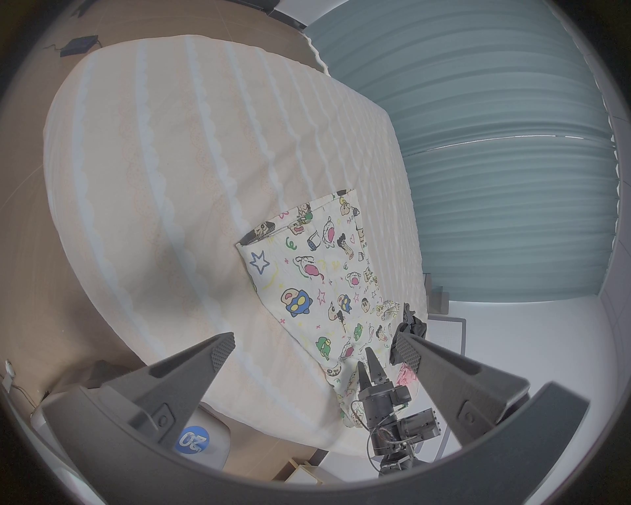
- point [181, 118] depth from viewpoint: 133 millimetres
- point [449, 311]–point [334, 118] distance: 2164 millimetres
- point [419, 238] depth estimate: 1564 millimetres
